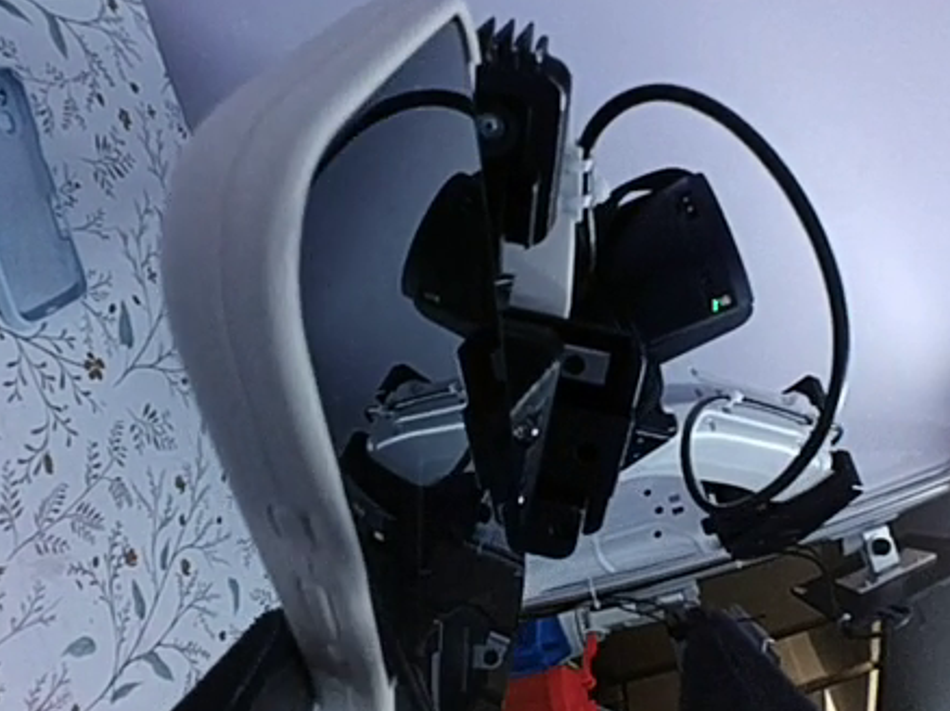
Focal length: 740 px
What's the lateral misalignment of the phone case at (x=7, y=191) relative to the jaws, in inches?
Left 11 inches

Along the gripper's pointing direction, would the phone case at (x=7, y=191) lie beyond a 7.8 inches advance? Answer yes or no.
Yes

